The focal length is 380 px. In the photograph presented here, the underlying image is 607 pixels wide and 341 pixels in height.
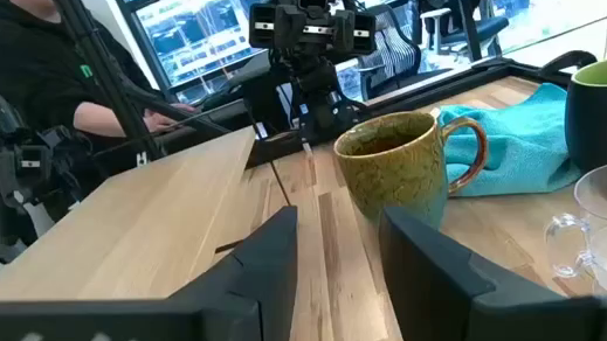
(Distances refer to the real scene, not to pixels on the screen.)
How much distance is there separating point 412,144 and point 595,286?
0.548 ft

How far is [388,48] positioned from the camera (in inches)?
117.34

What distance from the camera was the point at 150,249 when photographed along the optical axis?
9.21 inches

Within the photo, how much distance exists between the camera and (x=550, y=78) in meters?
0.61

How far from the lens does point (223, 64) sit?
3.60m

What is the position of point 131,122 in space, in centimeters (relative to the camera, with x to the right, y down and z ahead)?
(-33.9, -9.7, 74.8)

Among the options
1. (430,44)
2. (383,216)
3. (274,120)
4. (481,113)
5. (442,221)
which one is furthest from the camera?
(430,44)

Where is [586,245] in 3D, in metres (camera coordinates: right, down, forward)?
(0.223, 0.059, 0.297)

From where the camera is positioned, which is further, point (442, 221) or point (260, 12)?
point (260, 12)

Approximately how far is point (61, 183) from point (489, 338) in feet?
3.01

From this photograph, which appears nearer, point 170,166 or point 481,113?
point 170,166

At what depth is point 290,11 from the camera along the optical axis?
53.3 centimetres

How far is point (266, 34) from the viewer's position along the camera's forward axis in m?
0.55

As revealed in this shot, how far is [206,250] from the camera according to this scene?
0.691 feet

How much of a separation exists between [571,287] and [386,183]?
156 mm

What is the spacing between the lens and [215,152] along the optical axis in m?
0.39

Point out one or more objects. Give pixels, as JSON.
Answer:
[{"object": "person", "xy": [43, 62]}]

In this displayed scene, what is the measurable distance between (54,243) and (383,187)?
28.2cm
